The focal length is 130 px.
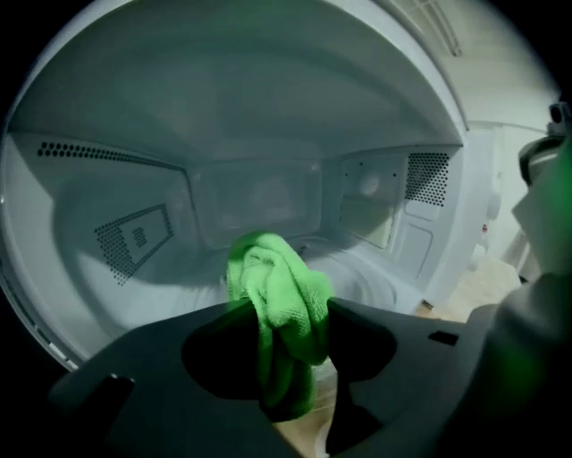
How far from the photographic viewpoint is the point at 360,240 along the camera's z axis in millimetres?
217

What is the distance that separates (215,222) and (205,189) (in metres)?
0.069

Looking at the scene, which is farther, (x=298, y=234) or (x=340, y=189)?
(x=298, y=234)

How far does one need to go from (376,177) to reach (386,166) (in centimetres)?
2.2

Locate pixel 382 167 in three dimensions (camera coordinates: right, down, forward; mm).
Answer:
(131, -85, 153)

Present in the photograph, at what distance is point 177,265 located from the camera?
6.53 inches

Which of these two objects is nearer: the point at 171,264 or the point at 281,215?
the point at 171,264

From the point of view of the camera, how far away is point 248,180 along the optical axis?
251 millimetres

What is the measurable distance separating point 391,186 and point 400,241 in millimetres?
72

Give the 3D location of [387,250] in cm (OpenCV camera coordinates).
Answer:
(14.4, 3.1, 16.8)

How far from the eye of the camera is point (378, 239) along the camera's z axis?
18.1cm

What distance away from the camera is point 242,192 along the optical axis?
257 millimetres

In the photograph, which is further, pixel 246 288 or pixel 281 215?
pixel 281 215

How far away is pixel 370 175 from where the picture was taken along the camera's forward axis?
0.176 meters

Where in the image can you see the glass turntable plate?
[370,284]

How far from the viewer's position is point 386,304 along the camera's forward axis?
124mm

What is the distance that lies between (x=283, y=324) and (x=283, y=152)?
0.244 metres

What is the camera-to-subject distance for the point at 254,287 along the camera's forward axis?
0.268 feet

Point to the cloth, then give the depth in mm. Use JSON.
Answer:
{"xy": [277, 287], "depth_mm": 76}
